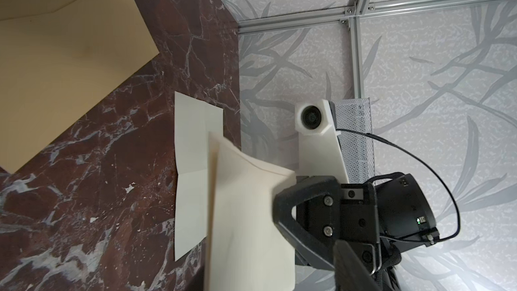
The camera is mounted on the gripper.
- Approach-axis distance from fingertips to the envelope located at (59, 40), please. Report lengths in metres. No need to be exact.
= 0.16
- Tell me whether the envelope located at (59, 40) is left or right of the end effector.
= left
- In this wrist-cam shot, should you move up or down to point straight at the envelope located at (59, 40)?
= up
